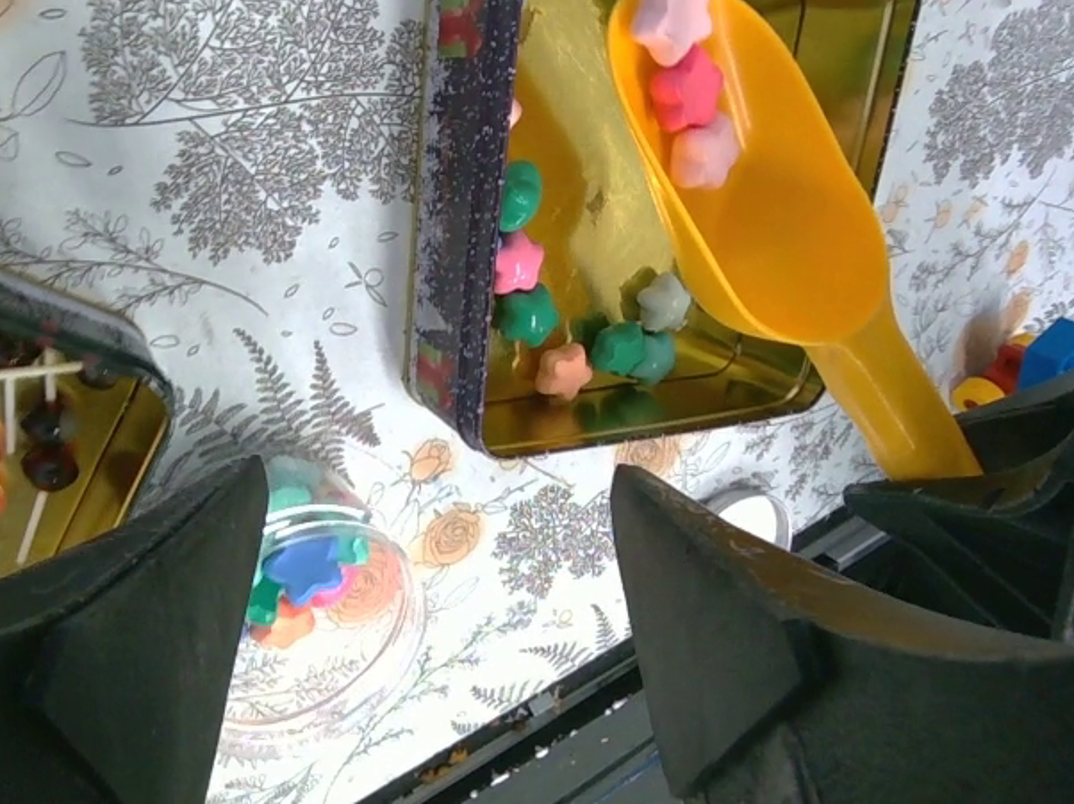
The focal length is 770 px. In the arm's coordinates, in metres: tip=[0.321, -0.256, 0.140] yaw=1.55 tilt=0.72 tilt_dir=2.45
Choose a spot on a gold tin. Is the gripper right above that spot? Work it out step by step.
Gold tin: pixel (839, 0)
Where the gripper would land: (255, 328)
Gap right in the image ≈ 0.222 m
Gap up in the image ≈ 0.111 m
Image right, in the arm's axes = (cos(yaw), sin(yaw)) = (cos(1.55), sin(1.55)) = (0.021, 1.000)
Image up, in the arm's axes = (-sin(yaw), cos(yaw)) = (-1.000, 0.021)
Move = gap right × image right + gap up × image up = 0.222 × (0.021, 1.000) + 0.111 × (-1.000, 0.021) = (-0.106, 0.224) m
Goal = tip + move = (0.321, -0.256) + (-0.106, 0.224) = (0.215, -0.032) m
Length of the move = √((-0.106)² + 0.224²) = 0.248 m
Lined up (within 0.02 m)? 0.248 ≥ 0.02, so no
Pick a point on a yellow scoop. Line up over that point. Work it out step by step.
Yellow scoop: pixel (775, 234)
Where the gripper would land: (255, 328)
Gap right in the image ≈ 0.146 m
Gap up in the image ≈ 0.032 m
Image right, in the arm's axes = (cos(yaw), sin(yaw)) = (cos(1.55), sin(1.55)) = (0.021, 1.000)
Image up, in the arm's axes = (-sin(yaw), cos(yaw)) = (-1.000, 0.021)
Move = gap right × image right + gap up × image up = 0.146 × (0.021, 1.000) + 0.032 × (-1.000, 0.021) = (-0.029, 0.147) m
Goal = tip + move = (0.321, -0.256) + (-0.029, 0.147) = (0.292, -0.109) m
Length of the move = √((-0.029)² + 0.147²) = 0.150 m
Lined up to begin with (within 0.02 m)? 0.150 ≥ 0.02, so no
